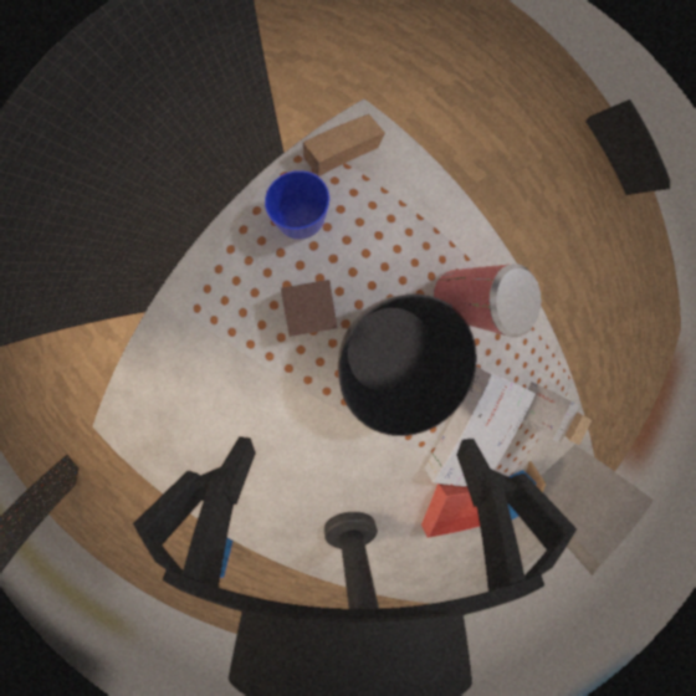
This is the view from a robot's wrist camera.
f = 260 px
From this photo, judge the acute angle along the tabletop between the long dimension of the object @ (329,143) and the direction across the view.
33°
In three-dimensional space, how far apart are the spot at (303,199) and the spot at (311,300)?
126 mm
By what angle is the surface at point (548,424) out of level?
90°
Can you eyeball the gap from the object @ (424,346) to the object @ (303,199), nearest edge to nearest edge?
92 mm
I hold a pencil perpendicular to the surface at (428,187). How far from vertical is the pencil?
0°
